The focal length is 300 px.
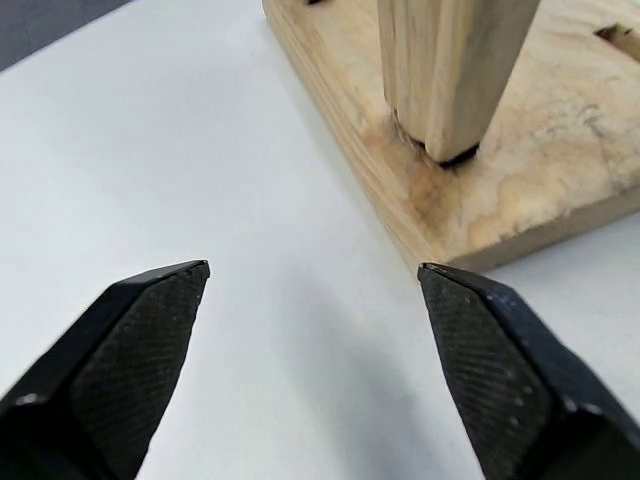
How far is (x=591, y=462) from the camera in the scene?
0.112 metres

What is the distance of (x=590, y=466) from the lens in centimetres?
11.2

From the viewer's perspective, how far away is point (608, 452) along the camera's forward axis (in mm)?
107
